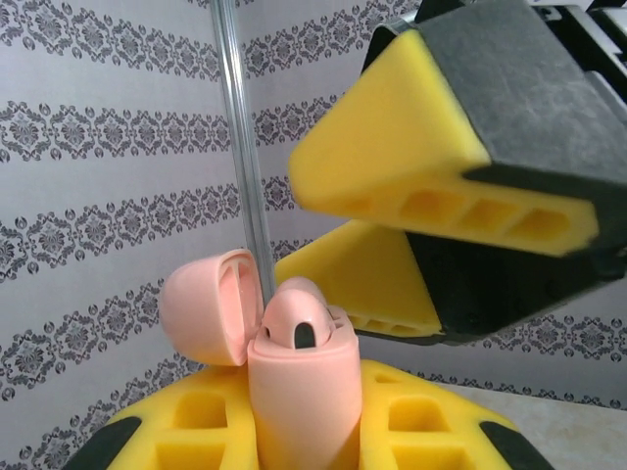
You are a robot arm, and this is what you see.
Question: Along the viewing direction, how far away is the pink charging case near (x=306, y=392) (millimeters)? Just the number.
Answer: 60

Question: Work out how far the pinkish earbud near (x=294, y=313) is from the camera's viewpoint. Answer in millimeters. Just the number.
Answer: 66

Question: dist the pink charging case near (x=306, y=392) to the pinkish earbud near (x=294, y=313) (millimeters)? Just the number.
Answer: 13

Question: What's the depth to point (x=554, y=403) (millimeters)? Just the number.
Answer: 560

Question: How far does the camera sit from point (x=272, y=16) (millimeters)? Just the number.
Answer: 719

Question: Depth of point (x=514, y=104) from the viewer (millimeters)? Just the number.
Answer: 67

